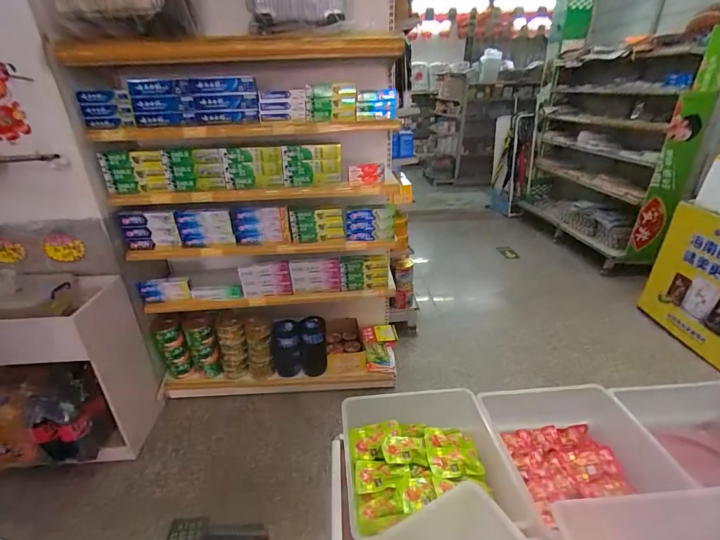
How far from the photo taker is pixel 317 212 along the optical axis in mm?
1573

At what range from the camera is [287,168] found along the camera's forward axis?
4.782 ft

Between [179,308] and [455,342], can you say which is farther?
[455,342]

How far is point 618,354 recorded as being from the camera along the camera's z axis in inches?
85.64

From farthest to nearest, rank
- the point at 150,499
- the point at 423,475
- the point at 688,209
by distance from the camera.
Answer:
the point at 688,209
the point at 150,499
the point at 423,475

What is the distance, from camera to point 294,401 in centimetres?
194.0

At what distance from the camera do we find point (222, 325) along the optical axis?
1.74m

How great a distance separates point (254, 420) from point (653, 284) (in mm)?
2465

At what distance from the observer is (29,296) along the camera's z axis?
4.634 feet

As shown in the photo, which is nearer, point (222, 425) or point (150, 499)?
point (150, 499)

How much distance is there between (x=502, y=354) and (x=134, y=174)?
2.04m

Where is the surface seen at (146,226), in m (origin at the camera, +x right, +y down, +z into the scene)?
(-0.882, -0.180, 1.516)

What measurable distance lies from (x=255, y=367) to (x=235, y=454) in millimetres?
399

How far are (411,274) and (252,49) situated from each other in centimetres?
141.2

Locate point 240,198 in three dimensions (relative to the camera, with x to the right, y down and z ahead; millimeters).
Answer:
(-485, -291, 1495)

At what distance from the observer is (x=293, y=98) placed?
1336 mm

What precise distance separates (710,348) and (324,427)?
209.2cm

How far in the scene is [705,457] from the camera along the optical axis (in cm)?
81.1

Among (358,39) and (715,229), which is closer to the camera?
(358,39)

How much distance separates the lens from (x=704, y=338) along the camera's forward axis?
205.5cm

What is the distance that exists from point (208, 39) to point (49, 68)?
51.2 cm

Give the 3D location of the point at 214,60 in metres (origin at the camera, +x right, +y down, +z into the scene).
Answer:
(-0.531, -0.763, 1.348)

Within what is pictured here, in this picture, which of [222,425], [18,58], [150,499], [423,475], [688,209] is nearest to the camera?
[423,475]
